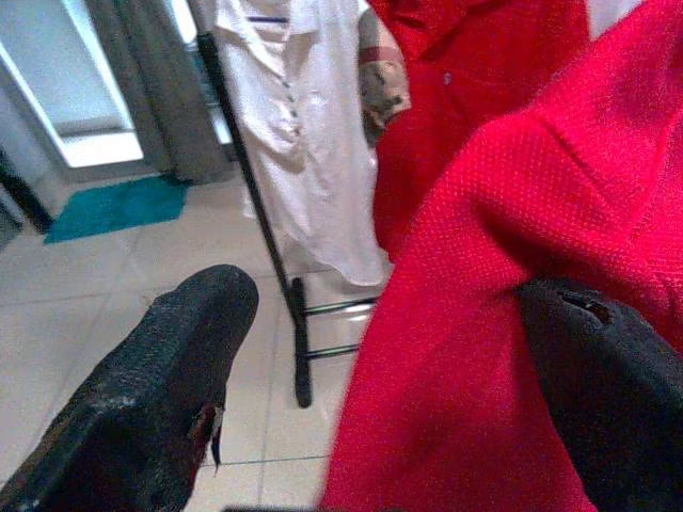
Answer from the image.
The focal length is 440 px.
> Give me the depth of point <21, 478>.
0.05 m
> Tell me how far it is between point <646, 97> and point <363, 222>.
0.64 m
> please estimate depth for point <367, 64>
0.54 m
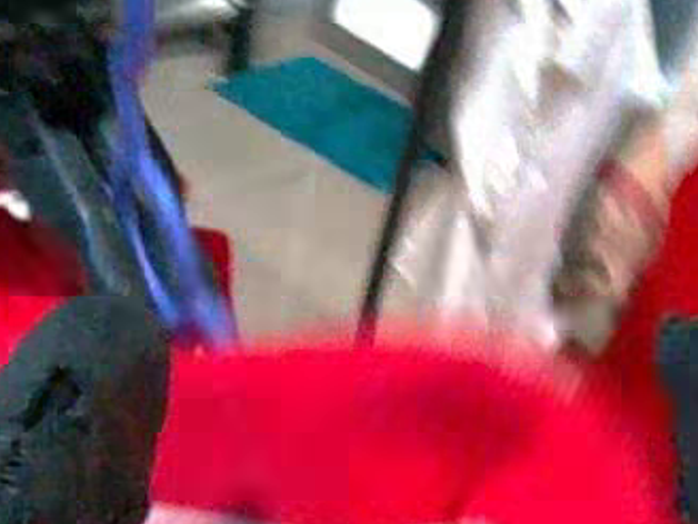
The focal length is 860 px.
> Give me the depth of point <584, 299>.
0.62 m
> Tell me how far it is between point <54, 62> and point <433, 88>.
0.61 m
> please estimate depth for point <513, 277>
0.71 m
